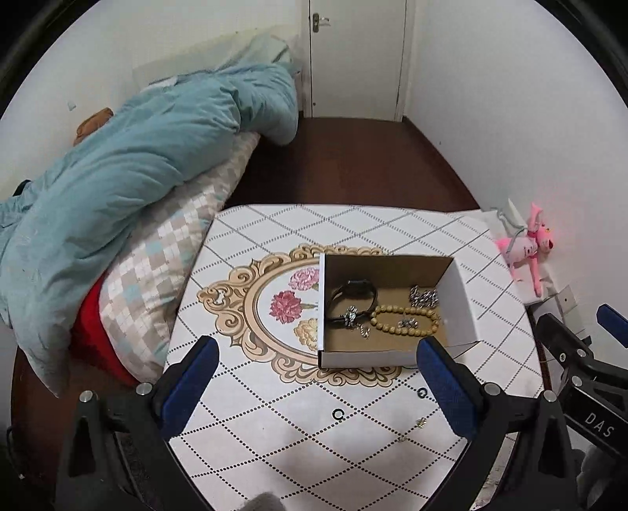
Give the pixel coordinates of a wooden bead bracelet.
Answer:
(404, 320)

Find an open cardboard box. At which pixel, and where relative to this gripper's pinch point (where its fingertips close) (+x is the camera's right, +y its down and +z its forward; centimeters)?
[463, 307], offset (18.0, 1.4, 12.1)

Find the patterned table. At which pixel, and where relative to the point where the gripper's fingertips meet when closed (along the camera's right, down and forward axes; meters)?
(275, 452), offset (-0.046, 0.173, 0.079)

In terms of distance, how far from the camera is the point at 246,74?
988 mm

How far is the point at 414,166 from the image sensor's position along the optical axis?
4.627ft

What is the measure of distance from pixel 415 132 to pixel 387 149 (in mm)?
496

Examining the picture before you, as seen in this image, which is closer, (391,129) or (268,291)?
(268,291)

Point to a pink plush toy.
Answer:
(526, 248)

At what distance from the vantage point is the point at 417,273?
31.1 cm

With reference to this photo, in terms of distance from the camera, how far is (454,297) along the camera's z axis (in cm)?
27.6

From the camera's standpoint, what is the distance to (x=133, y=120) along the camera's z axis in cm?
63.6

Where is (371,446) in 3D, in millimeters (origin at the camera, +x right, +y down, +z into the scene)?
(63, 203, 213)

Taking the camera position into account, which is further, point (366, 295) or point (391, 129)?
point (391, 129)

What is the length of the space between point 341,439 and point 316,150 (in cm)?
161.8

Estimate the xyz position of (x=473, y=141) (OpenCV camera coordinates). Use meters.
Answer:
(0.862, -0.686, 0.976)

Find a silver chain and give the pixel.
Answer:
(424,297)

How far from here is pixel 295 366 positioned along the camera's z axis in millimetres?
274

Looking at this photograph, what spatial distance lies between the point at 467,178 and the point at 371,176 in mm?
585

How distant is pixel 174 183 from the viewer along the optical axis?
0.401 m

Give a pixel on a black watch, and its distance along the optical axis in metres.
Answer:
(353, 293), 0.324 metres

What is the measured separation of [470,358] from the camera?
0.877 feet

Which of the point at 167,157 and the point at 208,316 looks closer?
the point at 208,316

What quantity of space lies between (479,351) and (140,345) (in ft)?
1.636
